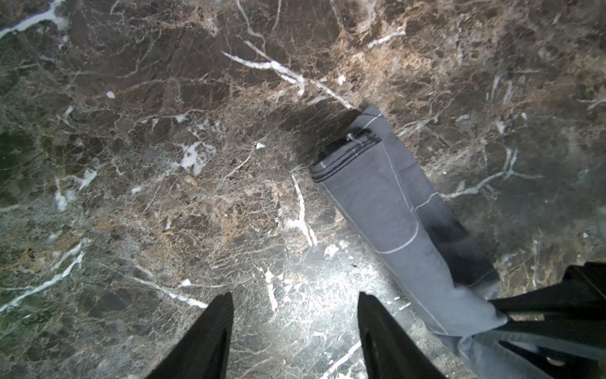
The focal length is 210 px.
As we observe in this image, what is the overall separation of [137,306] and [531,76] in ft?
1.52

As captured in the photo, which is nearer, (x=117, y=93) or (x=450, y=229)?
(x=117, y=93)

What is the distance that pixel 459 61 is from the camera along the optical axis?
0.725 feet

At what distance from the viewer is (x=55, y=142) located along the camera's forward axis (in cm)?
18.3

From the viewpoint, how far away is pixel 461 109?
0.22m

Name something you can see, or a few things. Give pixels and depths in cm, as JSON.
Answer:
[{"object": "pillowcase", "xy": [393, 203], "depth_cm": 16.2}]

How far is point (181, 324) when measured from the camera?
204 mm

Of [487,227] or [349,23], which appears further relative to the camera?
[487,227]

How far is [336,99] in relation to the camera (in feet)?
0.68

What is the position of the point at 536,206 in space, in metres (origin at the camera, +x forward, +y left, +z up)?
(0.241, -0.271, -0.023)

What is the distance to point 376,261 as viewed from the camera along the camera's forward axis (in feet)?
0.73

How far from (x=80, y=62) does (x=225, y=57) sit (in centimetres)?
12.2

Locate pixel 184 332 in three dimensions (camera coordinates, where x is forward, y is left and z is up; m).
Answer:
(0.205, 0.111, -0.133)

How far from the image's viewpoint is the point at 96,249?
19.2 cm

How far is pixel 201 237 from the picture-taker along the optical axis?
0.20 metres

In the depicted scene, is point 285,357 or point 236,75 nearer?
point 236,75

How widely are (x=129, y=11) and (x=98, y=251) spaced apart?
0.20 metres

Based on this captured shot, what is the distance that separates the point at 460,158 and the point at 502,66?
0.10 metres
